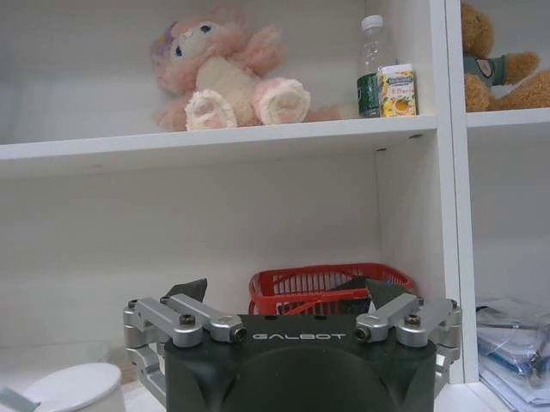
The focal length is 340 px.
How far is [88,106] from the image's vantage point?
633 millimetres

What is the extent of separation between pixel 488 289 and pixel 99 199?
2.578ft

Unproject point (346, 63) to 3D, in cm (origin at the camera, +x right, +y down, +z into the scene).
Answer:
(14.5, -27.8, 64.2)

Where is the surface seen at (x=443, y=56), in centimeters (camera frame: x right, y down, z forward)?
(21.2, -18.8, 41.0)

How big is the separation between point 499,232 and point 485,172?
0.12m

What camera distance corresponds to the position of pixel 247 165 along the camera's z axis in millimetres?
643

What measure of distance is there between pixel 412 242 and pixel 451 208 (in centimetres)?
10.6

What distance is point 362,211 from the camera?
65.2cm

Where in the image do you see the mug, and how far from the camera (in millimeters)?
[73,387], 308 millimeters

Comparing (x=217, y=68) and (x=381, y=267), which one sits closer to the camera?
(x=217, y=68)

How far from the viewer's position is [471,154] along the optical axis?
65.2 cm

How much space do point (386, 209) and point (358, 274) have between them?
0.13 m

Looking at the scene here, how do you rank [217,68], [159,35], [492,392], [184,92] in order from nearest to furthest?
[492,392], [217,68], [184,92], [159,35]

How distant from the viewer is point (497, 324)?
1.586ft

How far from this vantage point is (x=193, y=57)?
1.763ft

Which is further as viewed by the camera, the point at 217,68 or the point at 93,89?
the point at 93,89

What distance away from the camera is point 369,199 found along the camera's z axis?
651 mm

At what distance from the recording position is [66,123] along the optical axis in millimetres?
634
